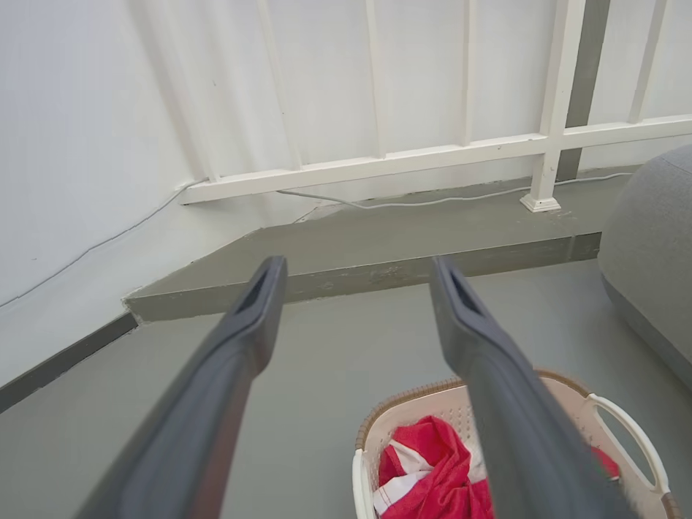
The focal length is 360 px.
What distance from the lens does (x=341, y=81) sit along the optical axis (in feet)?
2.979

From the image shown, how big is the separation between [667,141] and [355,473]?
1.223 meters

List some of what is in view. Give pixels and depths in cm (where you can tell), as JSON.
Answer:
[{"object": "basket", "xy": [616, 427]}, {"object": "white wall", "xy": [9, 179], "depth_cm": 57.0}]

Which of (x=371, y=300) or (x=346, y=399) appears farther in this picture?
(x=371, y=300)

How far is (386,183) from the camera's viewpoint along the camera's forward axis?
1046 mm

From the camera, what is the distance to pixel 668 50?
29.97 inches

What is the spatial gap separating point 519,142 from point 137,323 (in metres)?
0.962

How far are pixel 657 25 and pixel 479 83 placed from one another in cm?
37.8

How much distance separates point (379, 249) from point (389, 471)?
482mm

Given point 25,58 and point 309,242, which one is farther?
point 309,242

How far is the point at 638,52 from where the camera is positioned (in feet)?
2.839

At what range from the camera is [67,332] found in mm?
718

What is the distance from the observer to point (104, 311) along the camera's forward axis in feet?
2.499

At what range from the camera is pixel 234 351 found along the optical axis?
0.078 meters

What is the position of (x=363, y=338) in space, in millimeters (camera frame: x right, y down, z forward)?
(34, 153, 704)

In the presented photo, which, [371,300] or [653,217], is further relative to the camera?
[371,300]

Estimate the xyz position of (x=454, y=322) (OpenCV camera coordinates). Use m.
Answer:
(0.026, 0.015, 0.085)

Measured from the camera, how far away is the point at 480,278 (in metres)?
0.796
